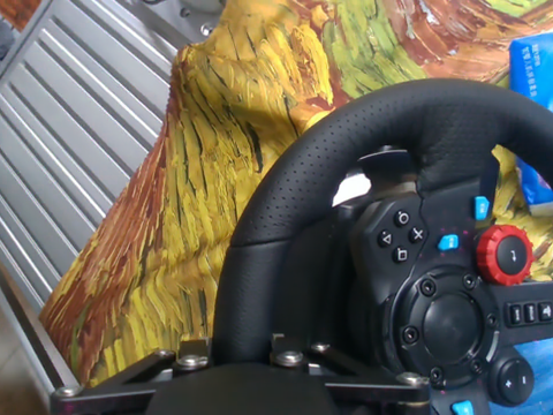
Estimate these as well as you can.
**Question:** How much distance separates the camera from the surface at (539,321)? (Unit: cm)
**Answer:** 33 cm

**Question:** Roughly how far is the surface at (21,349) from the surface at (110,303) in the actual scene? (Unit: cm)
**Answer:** 119 cm

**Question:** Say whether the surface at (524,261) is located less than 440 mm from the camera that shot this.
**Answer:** yes

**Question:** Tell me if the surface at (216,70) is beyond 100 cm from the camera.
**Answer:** no

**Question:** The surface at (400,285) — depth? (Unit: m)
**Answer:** 0.30 m

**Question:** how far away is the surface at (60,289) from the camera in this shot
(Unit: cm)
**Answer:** 64 cm

